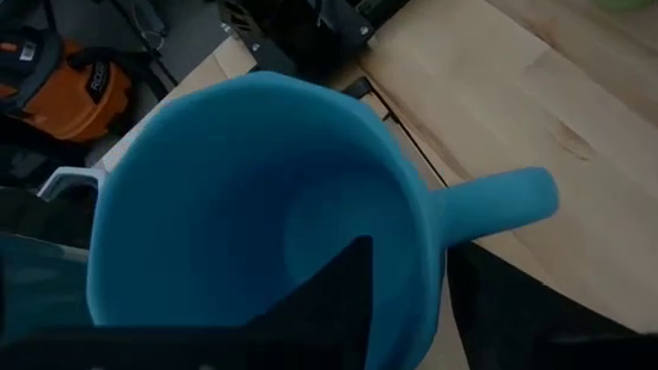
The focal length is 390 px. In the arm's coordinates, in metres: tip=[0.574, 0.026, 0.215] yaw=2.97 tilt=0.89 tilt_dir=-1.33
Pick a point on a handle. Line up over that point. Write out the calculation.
Handle: at (499, 199)
Where the gripper would land: (527, 324)
Gap right in the image: about 0.026 m (as if seen from straight overhead; perspective puts the point's pixel left of the landing spot)
Gap up in the image: about 0.009 m
Image right, in the arm's axes = (cos(yaw), sin(yaw)) = (cos(2.97), sin(2.97)) = (-0.985, 0.171)
Image up, in the arm's axes = (-sin(yaw), cos(yaw)) = (-0.171, -0.985)
Move = gap right * image right + gap up * image up = 0.026 * (-0.985, 0.171) + 0.009 * (-0.171, -0.985) = (-0.027, -0.004) m
Target = tip + move = (0.574, 0.026) + (-0.027, -0.004) = (0.547, 0.022) m
Distance to move = sqrt((-0.027)^2 + (-0.004)^2) = 0.027 m
Lined up before the move (within 0.02 m)? 0.027 >= 0.02, so no
